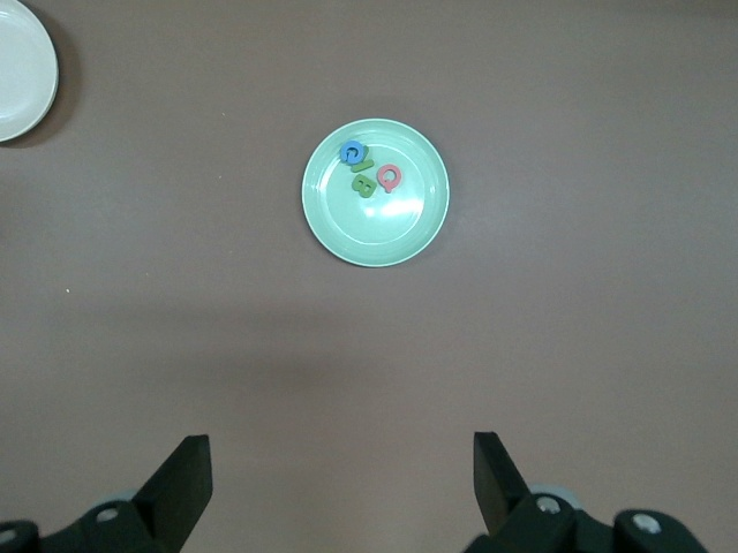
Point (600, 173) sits 0.62 m from the camera.
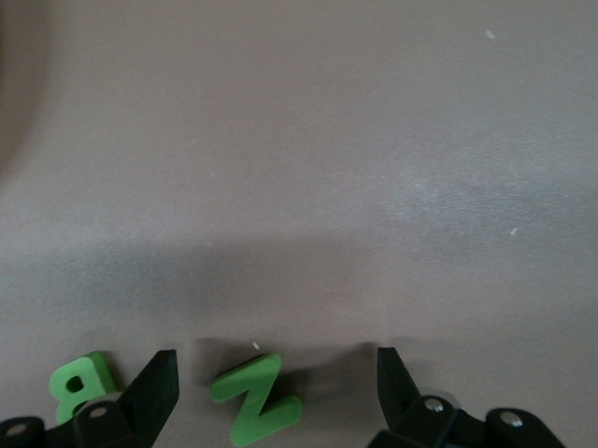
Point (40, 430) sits 0.10 m from the camera.
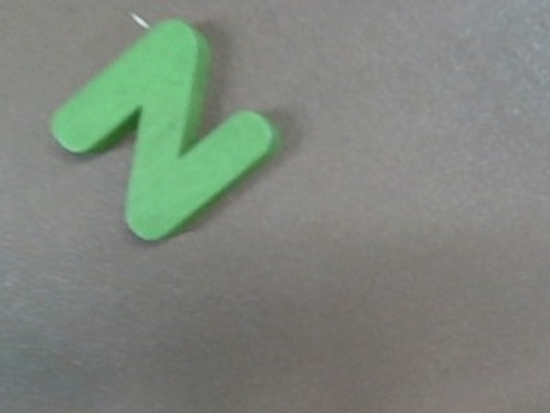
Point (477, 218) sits 0.14 m from the camera.
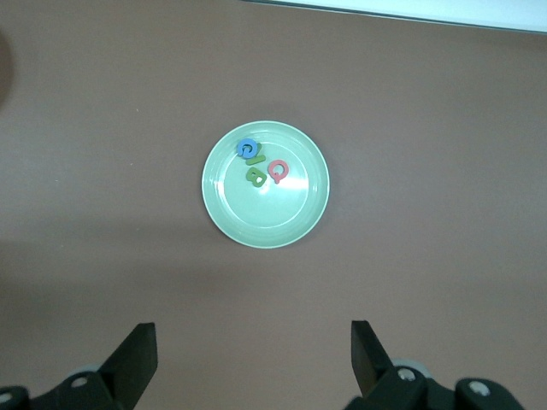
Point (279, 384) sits 0.54 m from the camera.
